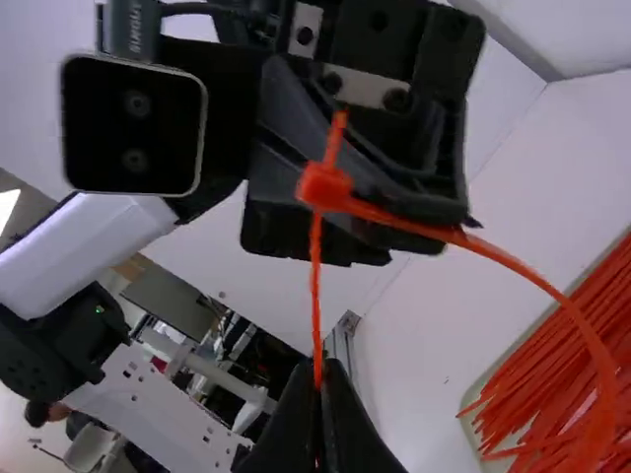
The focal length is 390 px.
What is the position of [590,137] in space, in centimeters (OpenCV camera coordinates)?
(38.5, -14.6, 53.9)

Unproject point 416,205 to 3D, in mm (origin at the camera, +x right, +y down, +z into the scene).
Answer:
(17, -6, 67)

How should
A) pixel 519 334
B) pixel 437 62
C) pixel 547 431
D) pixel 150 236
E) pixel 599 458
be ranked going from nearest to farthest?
pixel 437 62
pixel 150 236
pixel 599 458
pixel 547 431
pixel 519 334

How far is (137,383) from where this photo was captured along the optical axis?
0.371 m

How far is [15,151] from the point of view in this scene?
0.823 meters

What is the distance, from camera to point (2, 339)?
308 mm

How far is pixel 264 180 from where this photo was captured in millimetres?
126

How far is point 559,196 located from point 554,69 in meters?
0.358

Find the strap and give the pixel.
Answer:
(547,287)

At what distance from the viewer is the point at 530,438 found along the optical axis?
0.353 m

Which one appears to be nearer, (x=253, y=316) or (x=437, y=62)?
(x=437, y=62)

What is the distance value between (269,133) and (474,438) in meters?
0.423

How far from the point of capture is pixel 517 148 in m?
0.710

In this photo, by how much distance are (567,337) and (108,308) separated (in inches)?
17.79

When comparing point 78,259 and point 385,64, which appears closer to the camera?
point 385,64

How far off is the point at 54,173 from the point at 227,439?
0.722 m

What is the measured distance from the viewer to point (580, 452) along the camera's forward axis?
0.305m

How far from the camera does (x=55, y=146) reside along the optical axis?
2.672 ft
